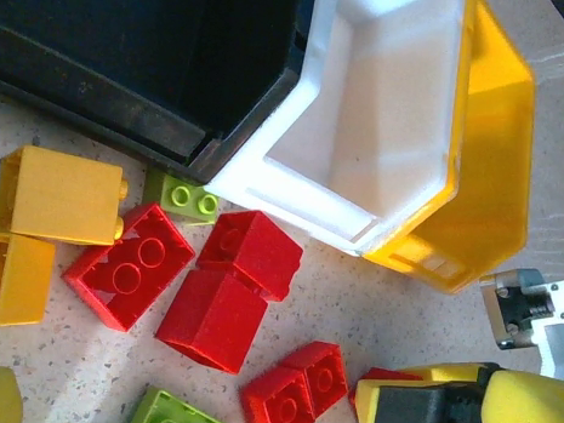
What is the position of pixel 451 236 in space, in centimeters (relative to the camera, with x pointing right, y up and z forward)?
(13.2, -2.0, 37.9)

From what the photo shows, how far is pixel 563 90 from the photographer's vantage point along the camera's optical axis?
0.699m

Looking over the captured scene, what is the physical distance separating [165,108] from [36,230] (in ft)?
0.223

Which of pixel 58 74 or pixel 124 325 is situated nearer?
pixel 58 74

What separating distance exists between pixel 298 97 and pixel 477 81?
0.808 feet

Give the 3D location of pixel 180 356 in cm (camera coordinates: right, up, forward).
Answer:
(-5.1, -7.3, 23.2)

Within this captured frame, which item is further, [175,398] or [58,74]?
[175,398]

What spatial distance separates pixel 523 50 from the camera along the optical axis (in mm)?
599

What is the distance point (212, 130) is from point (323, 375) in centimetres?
16.0

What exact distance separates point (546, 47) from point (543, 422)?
0.705 metres

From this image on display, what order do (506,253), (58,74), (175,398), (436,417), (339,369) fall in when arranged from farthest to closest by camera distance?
(506,253) → (339,369) → (436,417) → (175,398) → (58,74)

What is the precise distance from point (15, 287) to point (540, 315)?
9.68 inches

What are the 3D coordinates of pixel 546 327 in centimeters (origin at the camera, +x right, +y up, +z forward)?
(13.4, -5.9, 24.9)

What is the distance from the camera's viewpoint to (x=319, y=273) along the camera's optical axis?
1.019 feet

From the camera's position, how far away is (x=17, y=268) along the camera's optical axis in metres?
0.157

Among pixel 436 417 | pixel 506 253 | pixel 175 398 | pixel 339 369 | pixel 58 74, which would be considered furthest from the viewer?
pixel 506 253

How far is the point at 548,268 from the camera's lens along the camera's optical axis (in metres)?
0.615

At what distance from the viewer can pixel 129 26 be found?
22.1 centimetres

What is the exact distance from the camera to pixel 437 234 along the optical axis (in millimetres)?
387

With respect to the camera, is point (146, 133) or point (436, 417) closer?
point (146, 133)

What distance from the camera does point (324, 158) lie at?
31.8 cm

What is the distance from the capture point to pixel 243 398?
0.827 feet
